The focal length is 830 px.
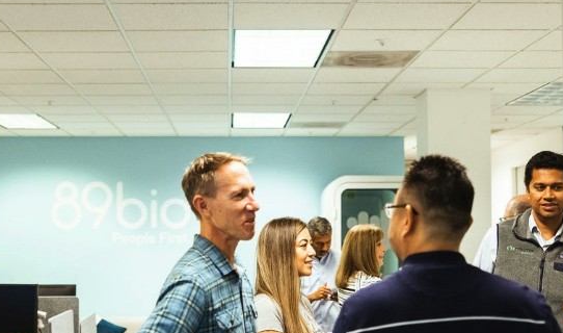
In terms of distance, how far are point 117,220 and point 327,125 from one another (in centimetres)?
281

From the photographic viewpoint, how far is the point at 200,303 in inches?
68.7

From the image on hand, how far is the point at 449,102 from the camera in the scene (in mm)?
6841

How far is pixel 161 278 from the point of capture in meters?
9.87

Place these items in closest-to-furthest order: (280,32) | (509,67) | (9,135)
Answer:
(280,32), (509,67), (9,135)

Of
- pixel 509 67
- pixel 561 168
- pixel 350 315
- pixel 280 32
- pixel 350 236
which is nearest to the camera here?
pixel 350 315

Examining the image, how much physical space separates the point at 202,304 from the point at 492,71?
15.6ft

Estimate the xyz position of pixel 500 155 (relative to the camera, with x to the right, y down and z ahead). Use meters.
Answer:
(3.10, -0.16, 11.92)

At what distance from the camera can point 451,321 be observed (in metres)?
1.48

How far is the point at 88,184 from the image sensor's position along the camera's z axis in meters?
9.81

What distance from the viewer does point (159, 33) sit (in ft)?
15.7

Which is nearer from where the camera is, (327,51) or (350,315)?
(350,315)

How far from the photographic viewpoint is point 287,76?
614 cm

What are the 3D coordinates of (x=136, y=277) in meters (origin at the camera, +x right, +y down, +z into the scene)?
(-1.72, 1.31, 9.74)

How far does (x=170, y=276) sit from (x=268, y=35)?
3.31 meters

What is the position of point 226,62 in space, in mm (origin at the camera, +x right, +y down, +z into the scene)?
(-376, -709, 5660)

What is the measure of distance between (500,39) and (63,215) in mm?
6244

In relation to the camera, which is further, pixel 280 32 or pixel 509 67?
pixel 509 67

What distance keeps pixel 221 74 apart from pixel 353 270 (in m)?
2.55

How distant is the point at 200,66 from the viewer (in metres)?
5.76

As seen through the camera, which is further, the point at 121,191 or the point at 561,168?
the point at 121,191

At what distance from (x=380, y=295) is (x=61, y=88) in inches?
217

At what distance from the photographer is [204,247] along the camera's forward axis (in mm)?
1855
